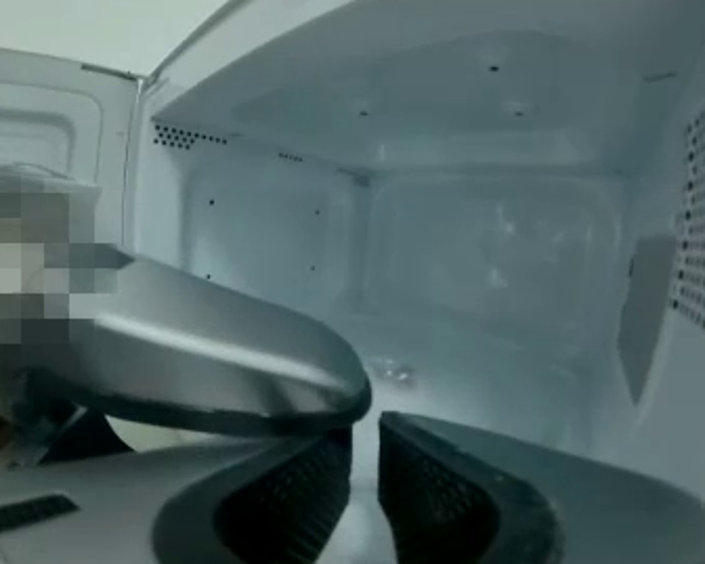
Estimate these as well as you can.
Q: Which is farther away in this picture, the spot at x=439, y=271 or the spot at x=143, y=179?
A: The spot at x=439, y=271.
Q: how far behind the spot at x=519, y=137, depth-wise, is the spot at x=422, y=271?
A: 14.2cm.
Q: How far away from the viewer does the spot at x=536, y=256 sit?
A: 26.6cm.
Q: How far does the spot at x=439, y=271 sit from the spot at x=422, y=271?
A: 2.1cm.
